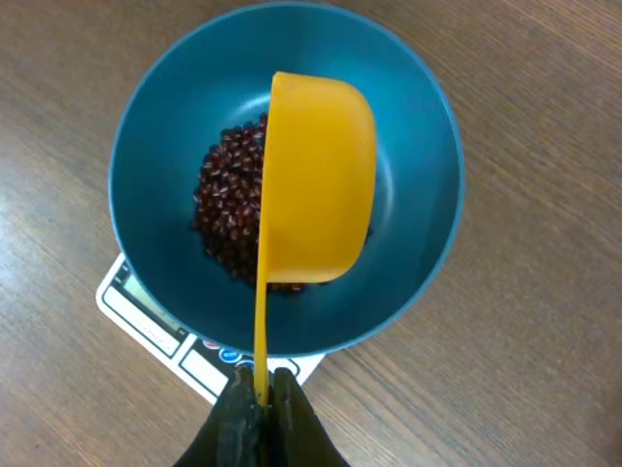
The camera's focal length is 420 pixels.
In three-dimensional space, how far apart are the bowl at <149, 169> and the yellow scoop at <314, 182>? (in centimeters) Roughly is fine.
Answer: about 15 cm
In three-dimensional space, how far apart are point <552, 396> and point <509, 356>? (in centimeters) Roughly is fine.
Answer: about 4 cm
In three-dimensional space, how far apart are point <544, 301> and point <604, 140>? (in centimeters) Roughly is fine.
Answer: about 11 cm
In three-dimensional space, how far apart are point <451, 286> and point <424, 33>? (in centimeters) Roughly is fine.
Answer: about 18 cm
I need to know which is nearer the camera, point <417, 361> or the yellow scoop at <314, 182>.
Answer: the yellow scoop at <314, 182>
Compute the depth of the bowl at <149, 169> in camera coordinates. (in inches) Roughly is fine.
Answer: about 9 in
